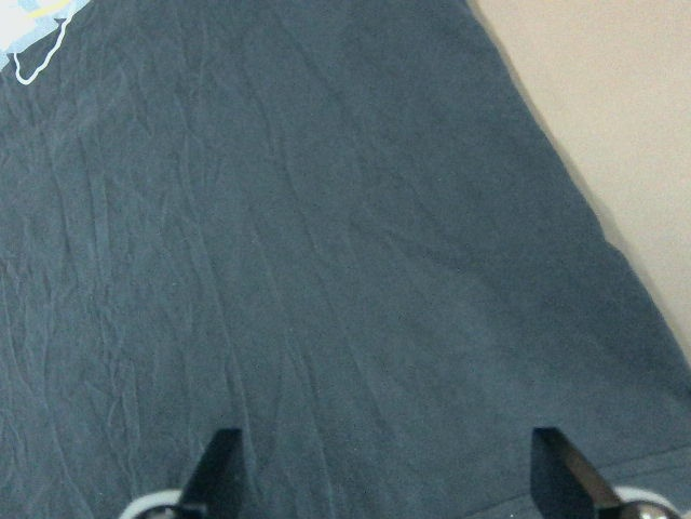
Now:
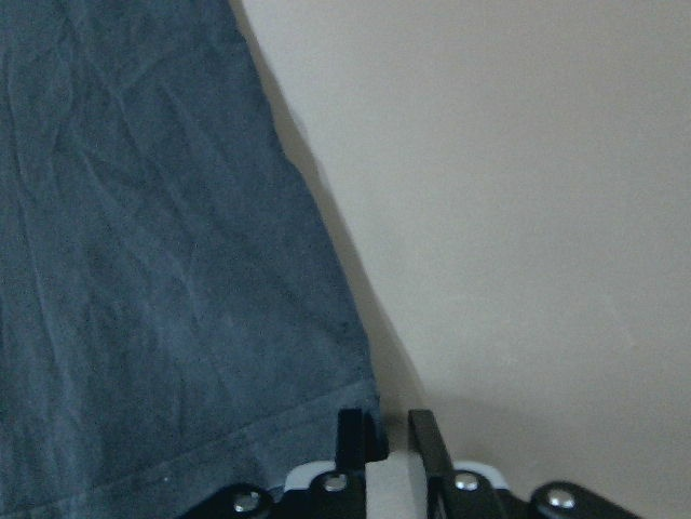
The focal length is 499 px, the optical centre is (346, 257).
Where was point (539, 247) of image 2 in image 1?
out of view
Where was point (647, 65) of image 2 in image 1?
out of view
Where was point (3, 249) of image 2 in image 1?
[309, 317]
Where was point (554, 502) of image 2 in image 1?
on the gripper
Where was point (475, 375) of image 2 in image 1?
out of view
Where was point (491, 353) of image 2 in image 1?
out of view
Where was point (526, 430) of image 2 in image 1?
out of view
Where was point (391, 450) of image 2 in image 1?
out of view
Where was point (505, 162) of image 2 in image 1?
out of view
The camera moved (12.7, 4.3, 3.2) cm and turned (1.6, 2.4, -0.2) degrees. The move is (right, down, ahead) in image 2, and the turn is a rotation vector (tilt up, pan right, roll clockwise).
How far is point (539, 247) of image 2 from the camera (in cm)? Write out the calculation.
In image 1: out of view, so can't triangulate
Depth by eye ≈ 16.8 cm
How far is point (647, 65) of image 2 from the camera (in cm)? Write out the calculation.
In image 1: out of view, so can't triangulate
Depth by eye ≈ 16.6 cm
